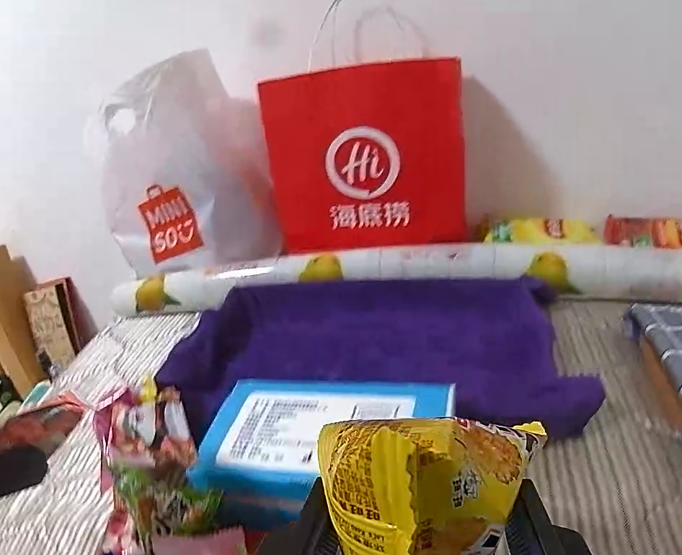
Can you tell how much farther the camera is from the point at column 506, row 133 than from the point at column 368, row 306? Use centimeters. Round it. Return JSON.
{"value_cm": 8}
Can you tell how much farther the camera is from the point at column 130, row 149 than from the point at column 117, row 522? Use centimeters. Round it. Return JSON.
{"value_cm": 27}
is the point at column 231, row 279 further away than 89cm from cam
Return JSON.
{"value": false}
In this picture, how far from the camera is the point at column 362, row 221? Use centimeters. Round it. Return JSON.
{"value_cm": 54}
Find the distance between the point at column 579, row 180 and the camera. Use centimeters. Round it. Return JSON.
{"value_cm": 55}
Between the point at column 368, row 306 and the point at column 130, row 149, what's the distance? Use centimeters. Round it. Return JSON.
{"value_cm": 37}
